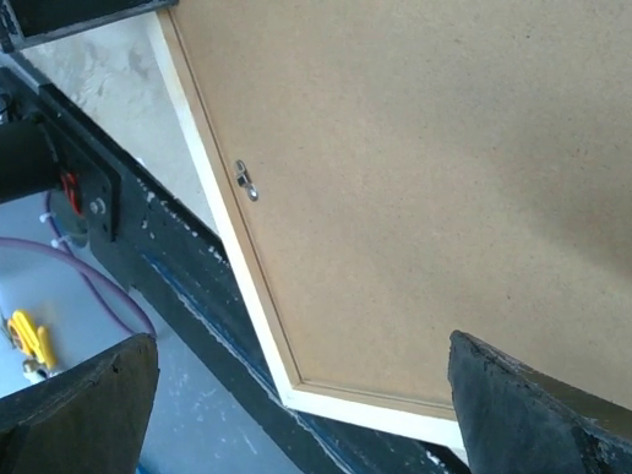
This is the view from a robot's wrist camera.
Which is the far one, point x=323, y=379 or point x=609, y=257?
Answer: Point x=323, y=379 is further away.
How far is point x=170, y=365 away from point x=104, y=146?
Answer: Estimated: 192 mm.
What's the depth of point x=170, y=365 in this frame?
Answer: It's about 457 mm away.
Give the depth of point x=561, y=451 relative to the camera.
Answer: Looks like 82 mm.
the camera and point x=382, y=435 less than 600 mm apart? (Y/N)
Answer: Y
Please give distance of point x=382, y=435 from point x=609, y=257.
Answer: ~168 mm
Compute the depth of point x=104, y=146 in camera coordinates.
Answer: 400 mm, roughly.
